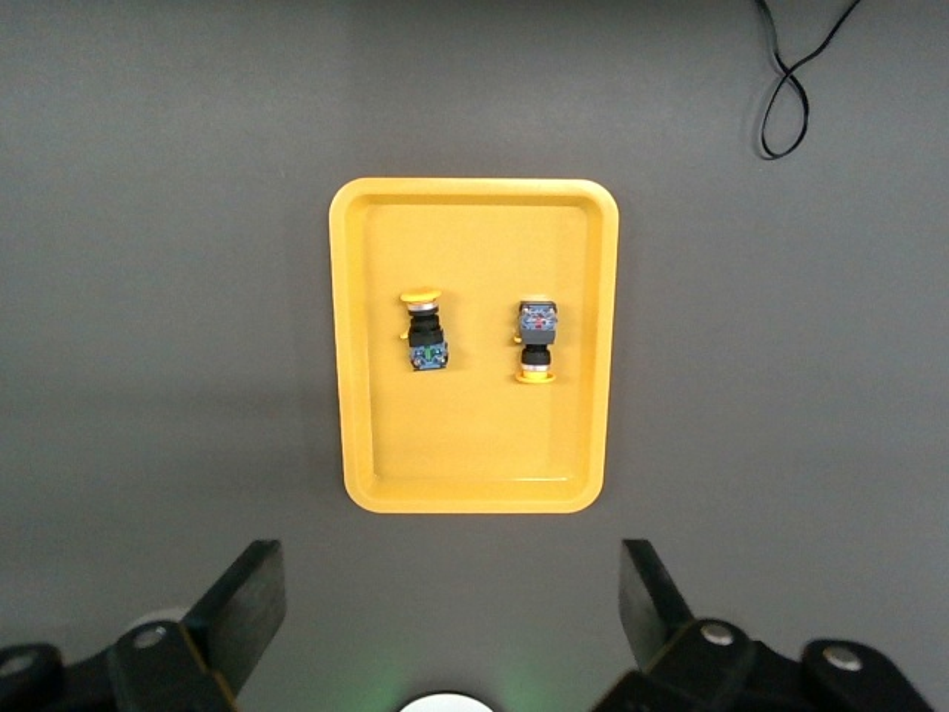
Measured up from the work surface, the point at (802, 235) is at 0.0 cm.
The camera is 56.5 cm above the work surface.
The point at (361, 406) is 1.7 cm above the work surface.
